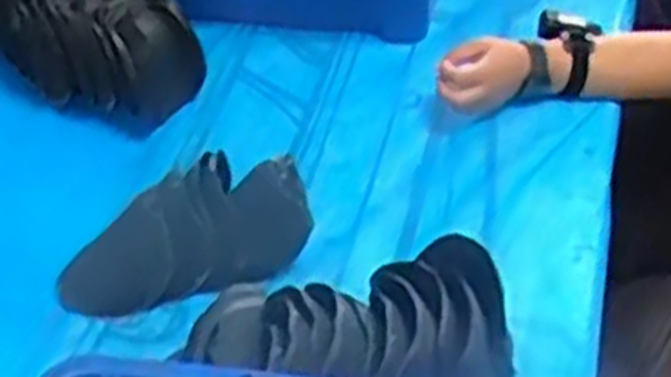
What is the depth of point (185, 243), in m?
1.029
